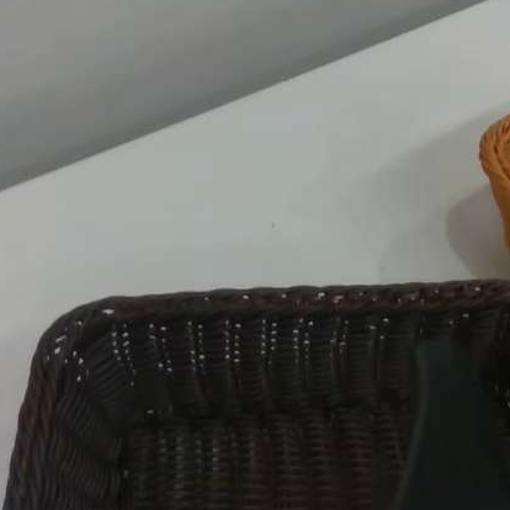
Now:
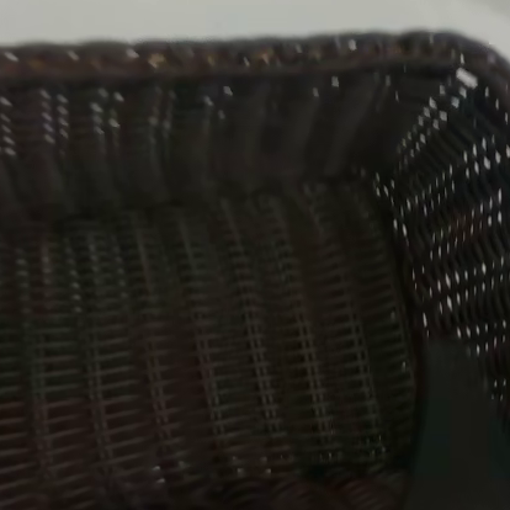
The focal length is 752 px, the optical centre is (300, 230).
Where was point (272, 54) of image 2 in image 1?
[418, 295]
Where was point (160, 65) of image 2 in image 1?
[340, 302]
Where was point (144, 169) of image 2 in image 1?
[325, 376]
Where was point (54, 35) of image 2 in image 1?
[267, 279]
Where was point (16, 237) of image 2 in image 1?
[232, 425]
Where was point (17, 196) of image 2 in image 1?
[236, 394]
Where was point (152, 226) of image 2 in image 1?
[328, 422]
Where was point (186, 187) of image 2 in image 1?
[355, 392]
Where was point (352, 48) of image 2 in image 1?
[477, 291]
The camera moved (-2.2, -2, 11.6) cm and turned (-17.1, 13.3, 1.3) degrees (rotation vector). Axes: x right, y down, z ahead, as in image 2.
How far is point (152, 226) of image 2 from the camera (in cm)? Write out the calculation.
Match in image 1: (328, 422)
Lens distortion: small
Without the rotation = (328, 422) rotated by (17.1, -13.3, -1.3) degrees = (154, 195)
Shift in y = 195 − 226 = -31 px
Pixels from centre = 195 − 230 = -35 px
Depth = (focal length × move down − pixels from centre × move ahead) ÷ shift = (752 × (-2) − (-35) × 11.6) ÷ (-31) = (-1504 − (-406)) ÷ (-31) = -1098 ÷ (-31) = 35.4 cm
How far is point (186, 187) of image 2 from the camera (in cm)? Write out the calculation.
Match in image 1: (355, 392)
Lens distortion: small
Without the rotation = (355, 392) rotated by (17.1, -13.3, -1.3) degrees = (180, 165)
Shift in y = 165 − 187 = -22 px
Pixels from centre = 165 − 230 = -65 px
Depth = (focal length × move down − pixels from centre × move ahead) ÷ shift = (752 × (-2) − (-65) × 11.6) ÷ (-22) = (-1504 − (-754)) ÷ (-22) = -750 ÷ (-22) = 34.1 cm
